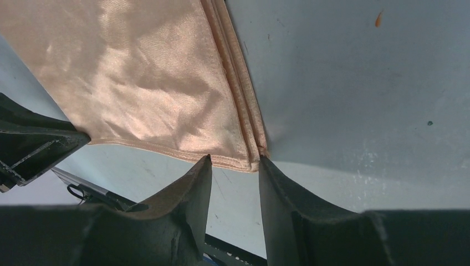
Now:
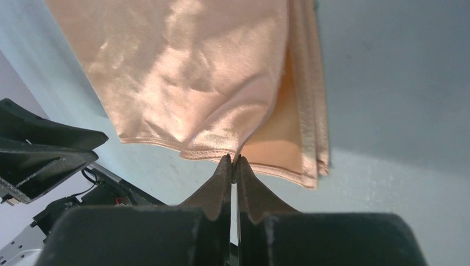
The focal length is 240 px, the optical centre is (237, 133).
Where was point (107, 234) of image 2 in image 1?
on the gripper
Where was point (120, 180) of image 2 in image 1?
[107, 192]
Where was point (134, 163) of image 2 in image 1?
[113, 172]
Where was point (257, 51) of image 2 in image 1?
[184, 48]
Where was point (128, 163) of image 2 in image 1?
[109, 173]
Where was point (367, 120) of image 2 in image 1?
[290, 102]
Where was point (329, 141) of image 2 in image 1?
[264, 126]
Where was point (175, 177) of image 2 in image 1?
[151, 181]
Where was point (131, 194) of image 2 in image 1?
[118, 204]
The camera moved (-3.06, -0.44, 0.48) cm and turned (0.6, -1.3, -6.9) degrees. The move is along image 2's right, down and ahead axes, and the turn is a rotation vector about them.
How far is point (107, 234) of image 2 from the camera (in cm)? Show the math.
Match in image 1: it moves with the camera, so can't triangulate
Depth by eye ≈ 3.0 cm
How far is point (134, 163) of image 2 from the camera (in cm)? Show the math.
Match in image 1: (113, 172)
Lens distortion: small
Corrected for the turn = (113, 172) rotated by (-0.6, 1.3, 6.9) degrees = (116, 159)
Parallax in x = 116 − 134 = -18 px
Pixels from centre = 116 − 237 = -121 px
Depth = (focal length × move right − pixels from centre × move ahead) / parallax = (240 × (-3.06) − (-121) × 0.48) / (-18) = (-734.4 − (-58.08)) / (-18) = -676.32 / (-18) = 37.6 cm
